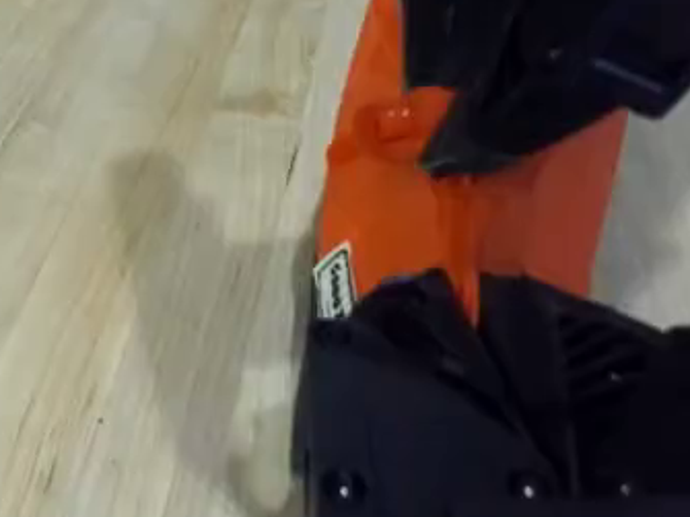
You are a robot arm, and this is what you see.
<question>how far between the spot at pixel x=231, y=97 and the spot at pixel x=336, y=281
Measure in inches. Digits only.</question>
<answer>7</answer>
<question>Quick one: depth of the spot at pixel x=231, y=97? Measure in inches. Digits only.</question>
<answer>15</answer>
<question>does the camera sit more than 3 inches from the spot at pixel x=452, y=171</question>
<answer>Yes</answer>
